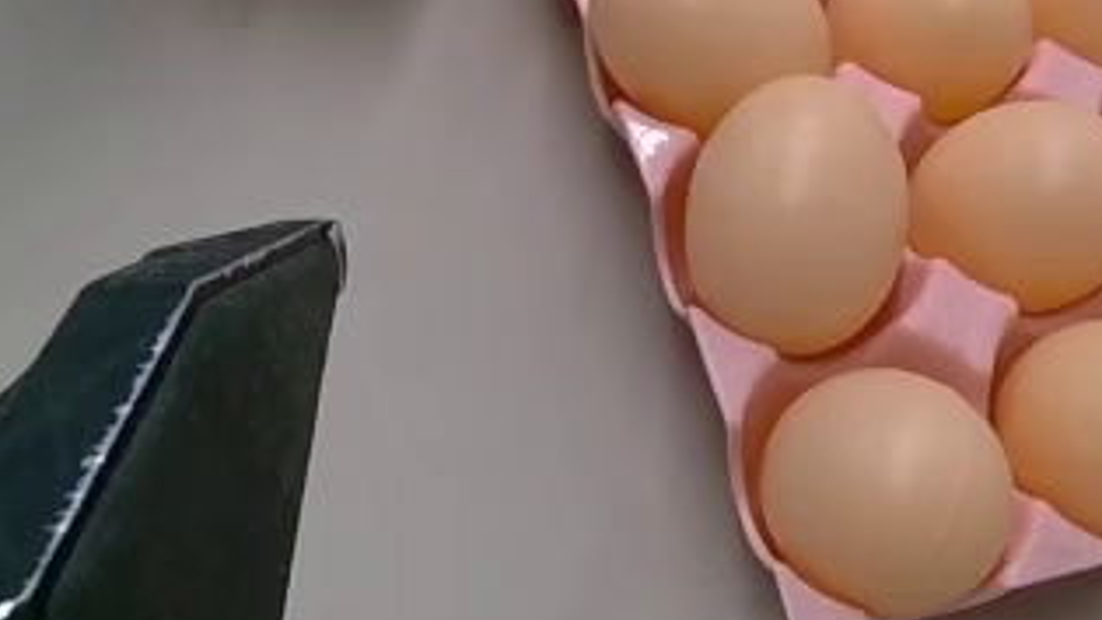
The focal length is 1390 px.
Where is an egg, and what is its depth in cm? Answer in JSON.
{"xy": [792, 232], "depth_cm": 23.2}
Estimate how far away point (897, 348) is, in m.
0.240
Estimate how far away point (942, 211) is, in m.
0.255
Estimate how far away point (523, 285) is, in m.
0.270
